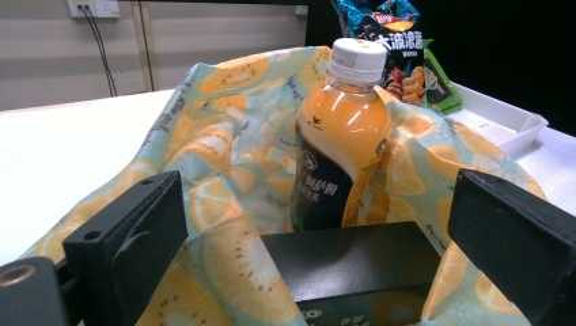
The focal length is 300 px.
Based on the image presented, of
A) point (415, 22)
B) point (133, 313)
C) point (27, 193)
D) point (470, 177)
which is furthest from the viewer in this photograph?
point (415, 22)

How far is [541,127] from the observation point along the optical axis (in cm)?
45.2

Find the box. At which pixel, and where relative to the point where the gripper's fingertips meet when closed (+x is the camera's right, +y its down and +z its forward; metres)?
[353, 261], offset (0.031, 0.053, 0.068)

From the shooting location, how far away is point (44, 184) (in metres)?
0.279

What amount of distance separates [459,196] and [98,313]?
98mm

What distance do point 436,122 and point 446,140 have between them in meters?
0.014

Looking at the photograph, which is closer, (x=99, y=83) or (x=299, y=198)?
(x=299, y=198)

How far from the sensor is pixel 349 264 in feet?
0.589

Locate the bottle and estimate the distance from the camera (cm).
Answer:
(344,143), 17.0 cm

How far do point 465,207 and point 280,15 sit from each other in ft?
6.190

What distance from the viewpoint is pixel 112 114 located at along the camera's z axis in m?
0.404

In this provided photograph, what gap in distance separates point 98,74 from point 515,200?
156.3 centimetres

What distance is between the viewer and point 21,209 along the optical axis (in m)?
0.251

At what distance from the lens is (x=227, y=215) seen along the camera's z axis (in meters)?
0.113

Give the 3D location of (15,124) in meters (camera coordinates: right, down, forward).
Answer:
(-0.331, -0.048, 0.356)

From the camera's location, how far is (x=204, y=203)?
0.113 meters

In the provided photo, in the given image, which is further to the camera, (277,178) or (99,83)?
(99,83)

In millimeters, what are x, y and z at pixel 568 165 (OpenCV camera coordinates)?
(407, 2, 425)

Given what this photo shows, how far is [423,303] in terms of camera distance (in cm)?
18.6
